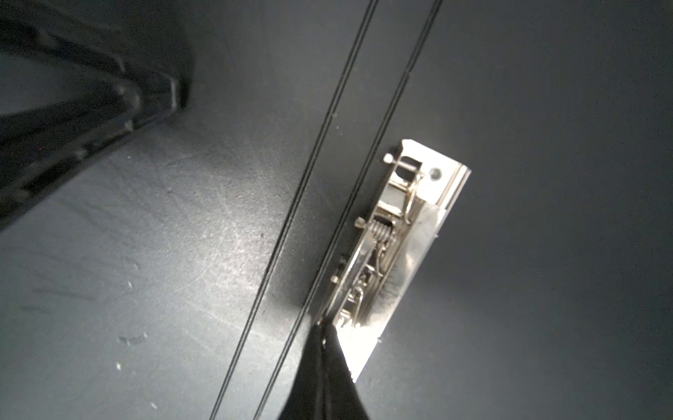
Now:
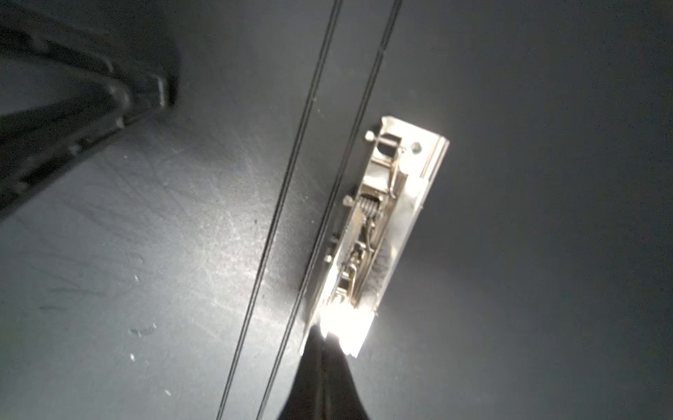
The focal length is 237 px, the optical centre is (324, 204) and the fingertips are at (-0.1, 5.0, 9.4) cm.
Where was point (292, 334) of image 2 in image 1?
[290, 353]
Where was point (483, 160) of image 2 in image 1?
[505, 191]
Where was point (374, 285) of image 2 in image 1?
[379, 311]
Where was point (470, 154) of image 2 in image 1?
[490, 186]
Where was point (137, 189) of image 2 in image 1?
[139, 191]
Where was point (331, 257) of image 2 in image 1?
[338, 279]
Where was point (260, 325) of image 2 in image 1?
[258, 341]
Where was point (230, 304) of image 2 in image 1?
[227, 318]
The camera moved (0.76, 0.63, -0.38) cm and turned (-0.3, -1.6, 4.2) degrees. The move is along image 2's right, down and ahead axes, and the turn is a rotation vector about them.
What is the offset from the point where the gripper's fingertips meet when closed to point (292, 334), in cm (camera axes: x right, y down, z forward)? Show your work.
Same point in image 1: (290, 353)
Lens distortion: small
Without the rotation = (290, 353) rotated by (0.3, 1.6, -4.2) degrees = (308, 353)
Disparity in y = 353 - 334 = 19 px
Pixels from centre = 353 - 204 = 149 px
Depth = (focal length * move down - pixels from centre * move ahead) / disparity = (237 * 0.63 - 149 * (-0.38)) / 19 = (149.31 - (-56.62)) / 19 = 205.93 / 19 = 10.8 cm
Right of the camera: about -1.5 cm
Down from the camera: about 5.6 cm
From the fingertips = (right, down, depth) - fingertips = (-1.5, 5.6, 10.8) - (-0.1, 5.0, 9.4) = (-1.4, 0.6, 1.4) cm
Is that point where the fingertips would close? maybe
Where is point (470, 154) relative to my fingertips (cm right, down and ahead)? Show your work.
Same point in image 1: (490, 186)
Lens distortion: small
Without the rotation = (490, 186) rotated by (0.3, 1.6, -4.2) degrees = (498, 172)
Disparity in x = 498 - 470 = 28 px
Pixels from centre = 498 - 324 = 174 px
Depth = (focal length * move right - pixels from centre * move ahead) / disparity = (237 * 0.76 - 174 * (-0.38)) / 28 = (180.12 - (-66.12)) / 28 = 246.24 / 28 = 8.8 cm
Right of the camera: about 5.4 cm
Down from the camera: about -1.7 cm
From the fingertips = (right, down, depth) - fingertips = (5.4, -1.7, 8.8) - (-0.1, 5.0, 9.4) = (5.5, -6.7, -0.6) cm
Is that point where the fingertips would close? no
